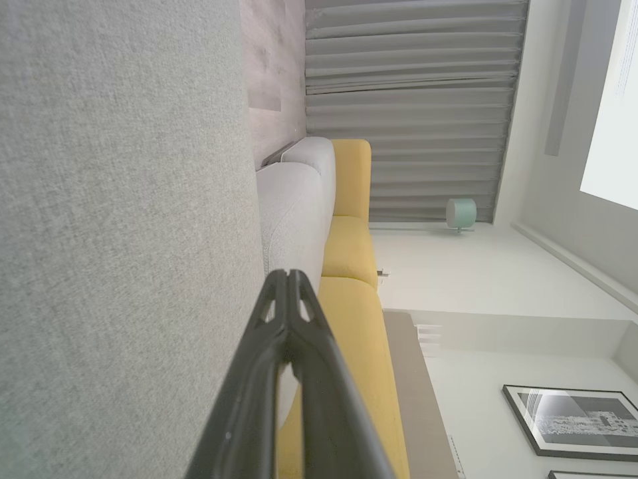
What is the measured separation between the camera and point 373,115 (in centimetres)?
347.5

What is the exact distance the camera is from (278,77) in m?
2.116

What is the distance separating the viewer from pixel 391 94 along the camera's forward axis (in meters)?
3.401

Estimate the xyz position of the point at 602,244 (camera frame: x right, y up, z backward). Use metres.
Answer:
(2.076, -0.039, -2.531)

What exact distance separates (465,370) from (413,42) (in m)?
2.935

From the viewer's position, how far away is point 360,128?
138.58 inches

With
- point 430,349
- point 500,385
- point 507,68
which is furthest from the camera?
point 507,68

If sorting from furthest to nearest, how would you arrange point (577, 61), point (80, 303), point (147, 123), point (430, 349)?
point (577, 61)
point (430, 349)
point (147, 123)
point (80, 303)

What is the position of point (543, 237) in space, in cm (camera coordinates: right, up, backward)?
(209.2, 1.7, -321.6)

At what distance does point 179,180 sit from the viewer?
19.2 cm

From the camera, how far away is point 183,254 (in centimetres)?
19.6

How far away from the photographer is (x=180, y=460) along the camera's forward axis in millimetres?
193

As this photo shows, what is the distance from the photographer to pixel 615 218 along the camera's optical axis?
2.437 m

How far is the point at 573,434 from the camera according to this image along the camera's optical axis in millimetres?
1505

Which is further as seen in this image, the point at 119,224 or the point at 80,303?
the point at 119,224

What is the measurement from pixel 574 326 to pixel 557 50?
2.595 metres

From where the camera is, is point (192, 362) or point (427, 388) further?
point (427, 388)

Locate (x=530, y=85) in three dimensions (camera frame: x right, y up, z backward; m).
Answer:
(1.986, 1.447, -3.268)

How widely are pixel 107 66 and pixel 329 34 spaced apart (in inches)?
144.01

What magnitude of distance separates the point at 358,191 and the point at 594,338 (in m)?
1.850

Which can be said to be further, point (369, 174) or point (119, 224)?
point (369, 174)

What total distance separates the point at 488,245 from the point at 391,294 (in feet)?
4.700

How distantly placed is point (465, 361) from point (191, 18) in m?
2.248
